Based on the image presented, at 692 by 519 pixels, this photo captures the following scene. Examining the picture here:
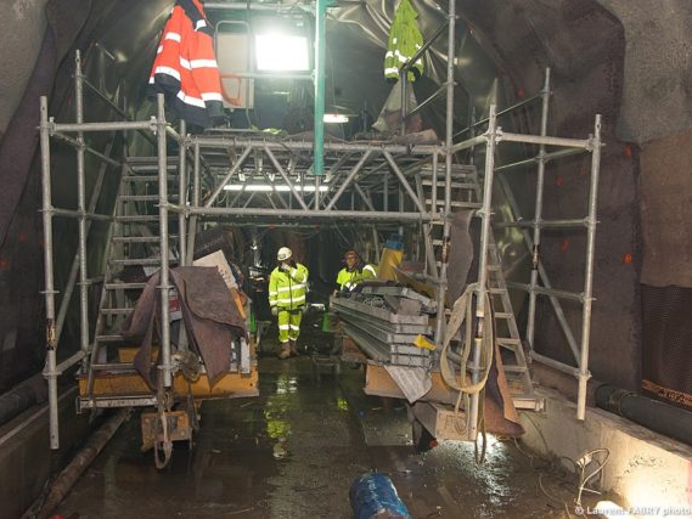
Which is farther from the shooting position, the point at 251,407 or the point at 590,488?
the point at 251,407

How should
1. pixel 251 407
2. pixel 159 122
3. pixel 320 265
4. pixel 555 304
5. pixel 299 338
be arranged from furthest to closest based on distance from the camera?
pixel 320 265 > pixel 299 338 > pixel 251 407 > pixel 555 304 > pixel 159 122

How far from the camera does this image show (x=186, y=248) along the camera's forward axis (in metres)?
6.01

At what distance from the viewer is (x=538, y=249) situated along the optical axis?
239 inches

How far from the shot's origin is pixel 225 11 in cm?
741

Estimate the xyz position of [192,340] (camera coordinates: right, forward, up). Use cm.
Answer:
(-158, 513, -84)

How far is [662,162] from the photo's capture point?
4961mm

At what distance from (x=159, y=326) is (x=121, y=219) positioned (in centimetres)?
223

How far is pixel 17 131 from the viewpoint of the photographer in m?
4.85

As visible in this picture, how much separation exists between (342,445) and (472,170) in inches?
163

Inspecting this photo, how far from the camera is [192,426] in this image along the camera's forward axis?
229 inches

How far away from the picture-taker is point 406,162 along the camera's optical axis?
731 cm

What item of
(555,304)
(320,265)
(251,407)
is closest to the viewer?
(555,304)

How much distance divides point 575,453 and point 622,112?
3.72 metres

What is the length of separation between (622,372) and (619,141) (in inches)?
98.1

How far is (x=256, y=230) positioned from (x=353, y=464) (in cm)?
994

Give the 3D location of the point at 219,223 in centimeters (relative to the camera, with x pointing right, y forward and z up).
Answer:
(-238, 937, 69)

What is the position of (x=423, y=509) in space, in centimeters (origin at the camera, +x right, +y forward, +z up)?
(75, 484, -242)

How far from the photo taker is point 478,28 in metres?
7.05

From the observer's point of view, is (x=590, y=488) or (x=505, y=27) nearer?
(x=590, y=488)

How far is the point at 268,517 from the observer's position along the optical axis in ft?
15.4

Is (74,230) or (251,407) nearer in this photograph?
(74,230)

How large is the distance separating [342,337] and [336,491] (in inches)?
156
